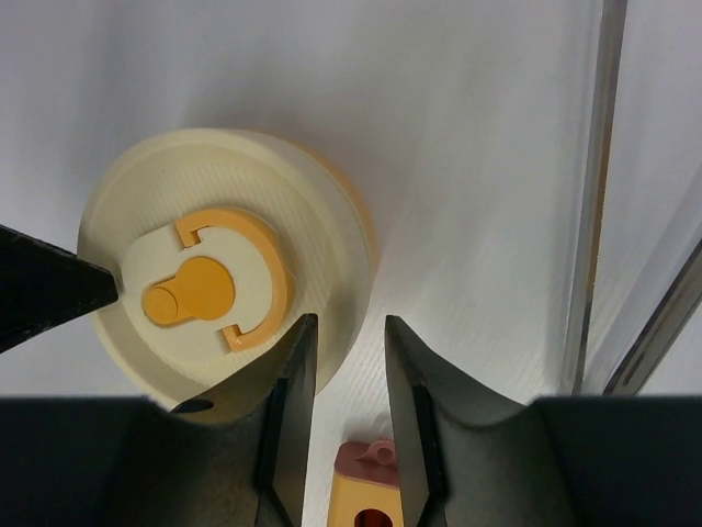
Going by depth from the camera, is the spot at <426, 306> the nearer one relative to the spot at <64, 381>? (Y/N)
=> Y.
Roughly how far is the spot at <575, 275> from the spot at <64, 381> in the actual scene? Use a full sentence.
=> The spot at <64, 381> lies at a distance from the spot at <575, 275> of about 11.9 in.
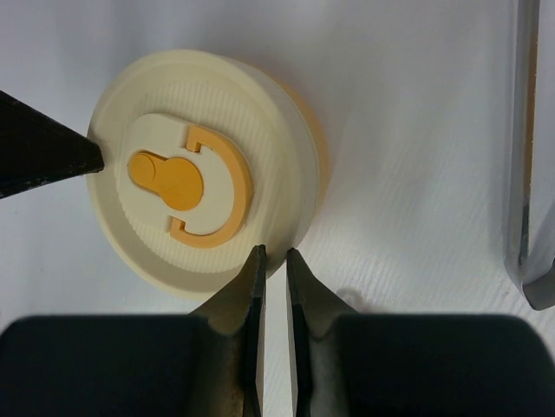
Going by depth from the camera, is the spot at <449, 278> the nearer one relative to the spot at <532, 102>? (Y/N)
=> N.
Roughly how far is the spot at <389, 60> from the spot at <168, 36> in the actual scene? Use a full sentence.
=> The spot at <168, 36> lies at a distance from the spot at <389, 60> of about 5.3 in.
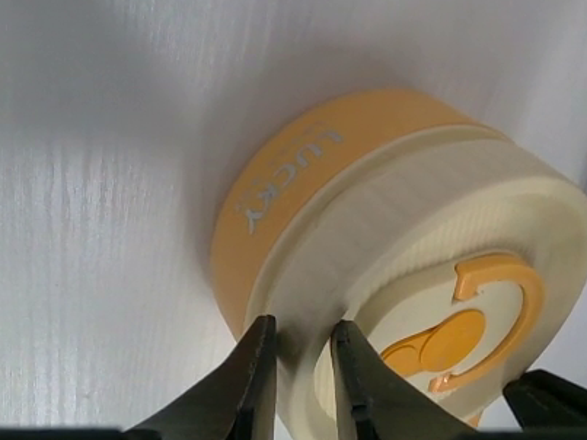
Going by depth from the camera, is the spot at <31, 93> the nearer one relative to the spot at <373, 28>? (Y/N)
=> Y.
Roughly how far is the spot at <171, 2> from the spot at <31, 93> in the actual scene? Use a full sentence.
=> The spot at <31, 93> lies at a distance from the spot at <171, 2> of about 1.7 in.
